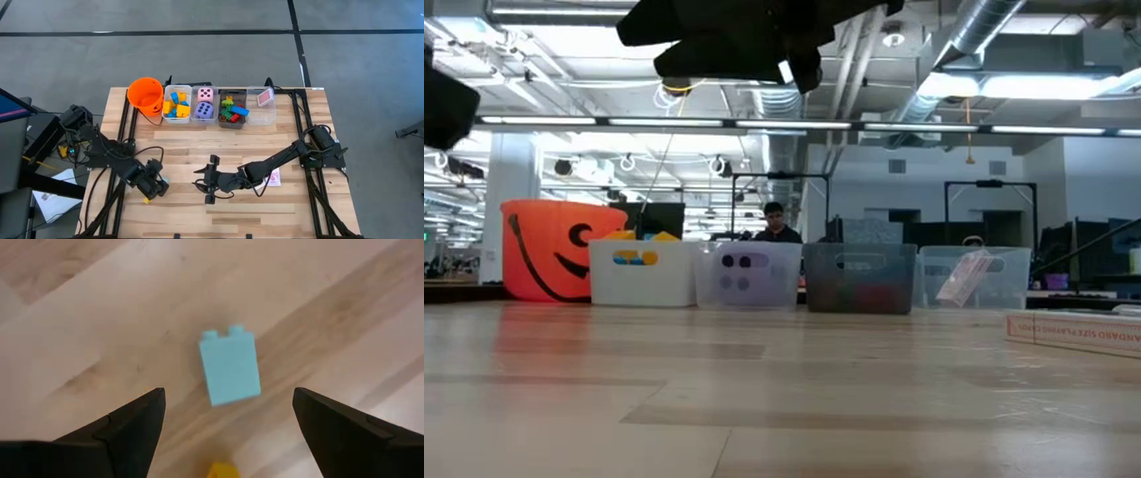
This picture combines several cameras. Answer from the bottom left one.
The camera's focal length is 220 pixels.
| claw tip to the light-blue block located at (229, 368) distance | 0.02 metres |
